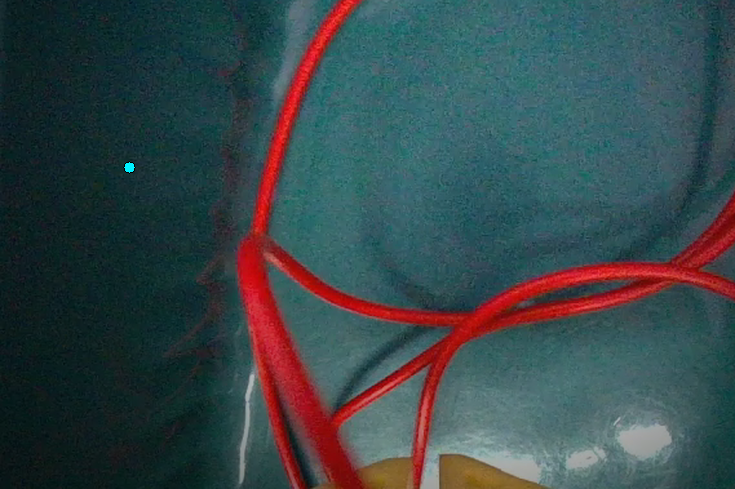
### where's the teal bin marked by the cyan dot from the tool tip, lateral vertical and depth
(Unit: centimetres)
left: 5.0; up: 5.5; forward: 1.5

